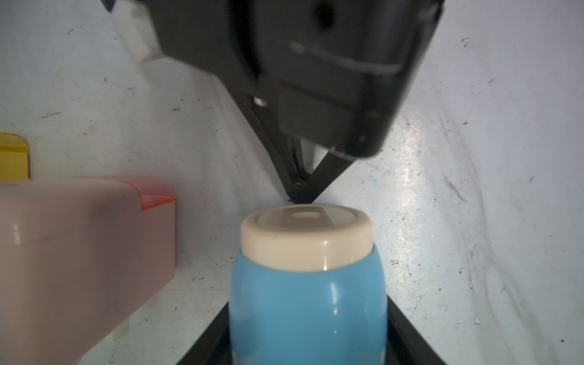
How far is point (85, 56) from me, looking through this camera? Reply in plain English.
The z-distance from the camera to point (85, 56) is 5 in.
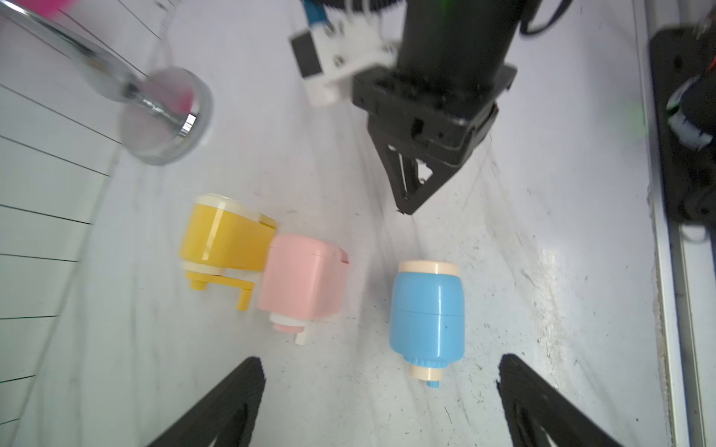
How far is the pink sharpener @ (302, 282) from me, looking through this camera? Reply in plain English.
The z-distance from the camera to the pink sharpener @ (302, 282) is 8 in.
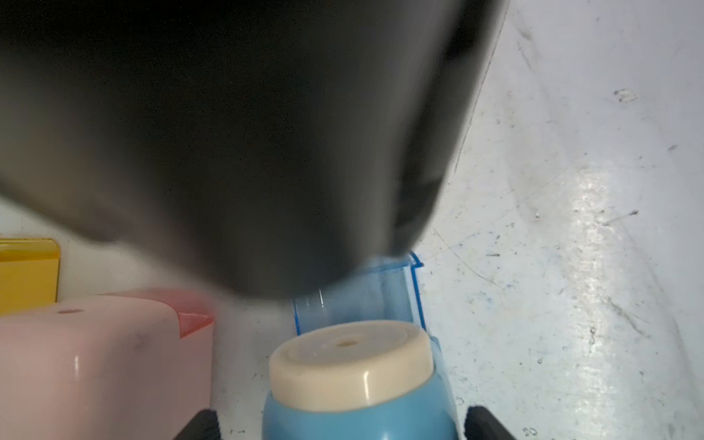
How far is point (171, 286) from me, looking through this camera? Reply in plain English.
The z-distance from the camera to point (171, 286) is 7 in.
